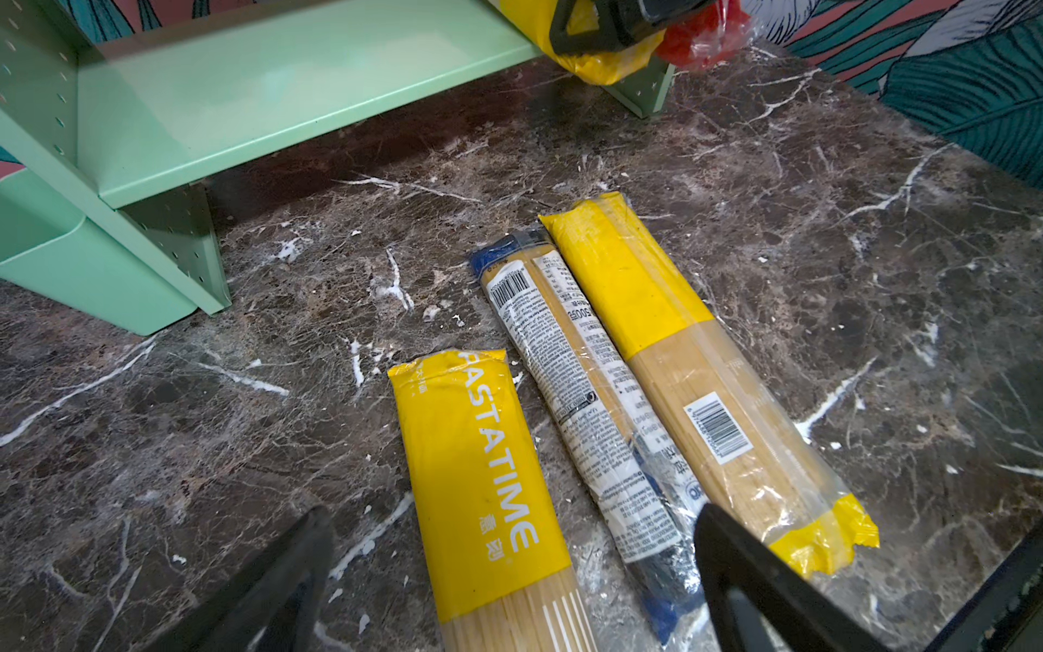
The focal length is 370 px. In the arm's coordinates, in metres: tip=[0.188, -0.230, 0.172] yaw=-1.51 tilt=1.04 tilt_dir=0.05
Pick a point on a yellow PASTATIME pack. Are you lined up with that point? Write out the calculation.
Yellow PASTATIME pack: pixel (479, 479)
Where the gripper would land, going straight down: (506, 550)
Offset right in the image ≈ -0.016 m
Offset up in the image ≈ 0.035 m
Image right, in the arm's axes = (cos(yaw), sin(yaw)) = (cos(-1.51), sin(-1.51)) = (0.061, -0.998)
Image up, in the arm's axes = (-sin(yaw), cos(yaw)) = (0.998, 0.061)
Move = offset right · image right + offset up · image up = -0.016 · (0.061, -0.998) + 0.035 · (0.998, 0.061) = (0.034, 0.018) m
Target = tip + move = (0.188, -0.230) + (0.034, 0.018) = (0.222, -0.212) m
Distance to move = √(0.034² + 0.018²) = 0.038 m
Lined up (within 0.02 m)? 0.038 ≥ 0.02, so no
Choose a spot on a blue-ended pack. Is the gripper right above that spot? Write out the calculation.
Blue-ended pack: pixel (582, 362)
Where the gripper would land, going straight down: (506, 550)
Offset right in the image ≈ 0.054 m
Offset up in the image ≈ 0.105 m
Image right, in the arm's axes = (cos(yaw), sin(yaw)) = (cos(-1.51), sin(-1.51)) = (0.061, -0.998)
Image up, in the arm's axes = (-sin(yaw), cos(yaw)) = (0.998, 0.061)
Move = offset right · image right + offset up · image up = 0.054 · (0.061, -0.998) + 0.105 · (0.998, 0.061) = (0.108, -0.047) m
Target = tip + move = (0.188, -0.230) + (0.108, -0.047) = (0.296, -0.277) m
Distance to move = √(0.108² + (-0.047)²) = 0.118 m
Lined up (within 0.02 m)? 0.118 ≥ 0.02, so no
